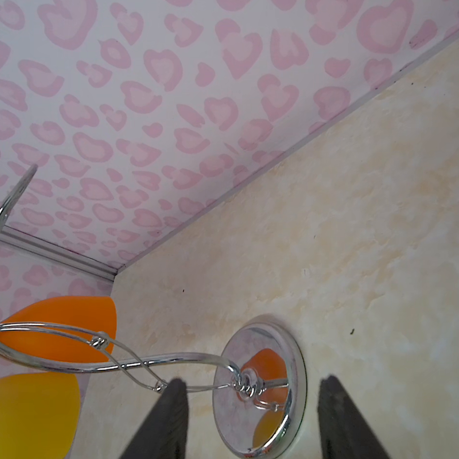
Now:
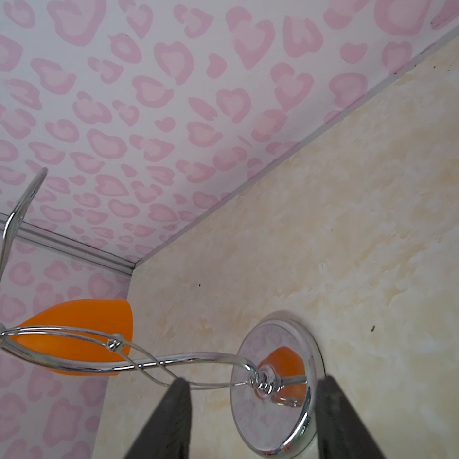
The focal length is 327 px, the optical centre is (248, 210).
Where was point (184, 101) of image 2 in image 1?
[172, 107]
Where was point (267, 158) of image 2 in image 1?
[253, 166]
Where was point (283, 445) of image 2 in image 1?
[264, 447]
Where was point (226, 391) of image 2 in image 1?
[208, 395]
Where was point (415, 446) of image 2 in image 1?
[391, 444]
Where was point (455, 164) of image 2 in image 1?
[430, 175]
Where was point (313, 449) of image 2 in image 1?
[293, 451]
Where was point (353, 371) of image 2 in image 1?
[333, 373]
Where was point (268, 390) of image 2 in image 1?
[250, 393]
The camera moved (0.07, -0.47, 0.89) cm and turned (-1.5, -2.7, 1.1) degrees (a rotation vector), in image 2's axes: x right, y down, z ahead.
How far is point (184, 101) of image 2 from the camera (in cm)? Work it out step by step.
Same point in image 1: (172, 107)
Lens distortion: small, but non-square pixels can throw off triangulation
Depth ≈ 54.4 cm
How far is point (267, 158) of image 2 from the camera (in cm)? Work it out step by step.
Same point in image 1: (253, 166)
Lens distortion: small
Corrected for the turn = (253, 166) rotated by (1.5, 2.7, -1.1) degrees = (268, 157)
Disparity in x = 268 - 267 = 1 px, too small to triangulate
Depth ≈ 63.5 cm
